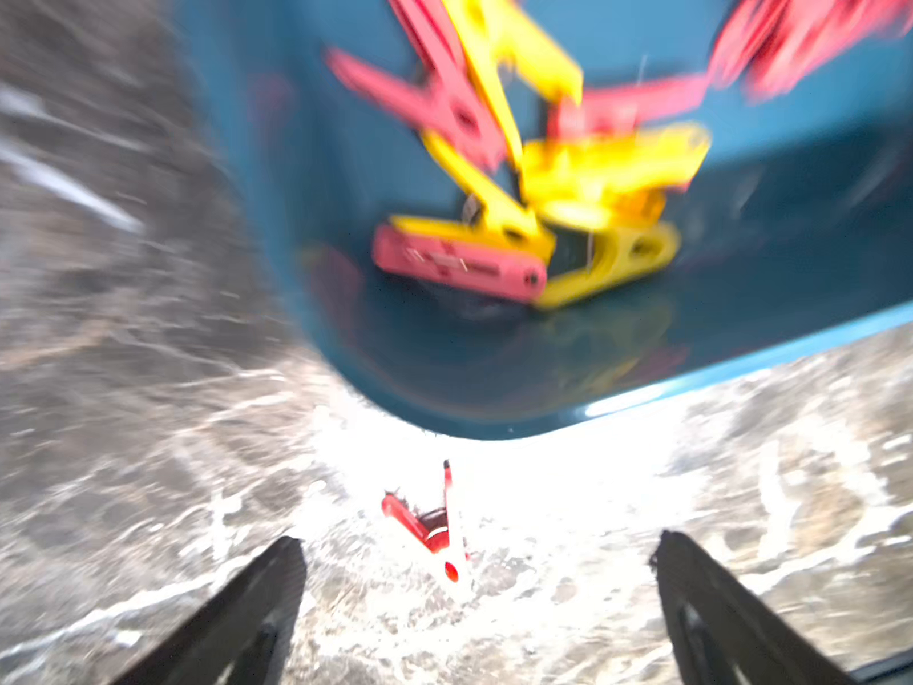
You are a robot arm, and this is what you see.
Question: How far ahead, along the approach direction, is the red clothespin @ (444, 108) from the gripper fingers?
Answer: about 0.073m

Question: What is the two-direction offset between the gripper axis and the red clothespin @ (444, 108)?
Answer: left 0.009m; up 0.092m

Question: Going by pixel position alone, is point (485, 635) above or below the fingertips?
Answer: below

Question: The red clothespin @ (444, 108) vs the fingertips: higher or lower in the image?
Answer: higher

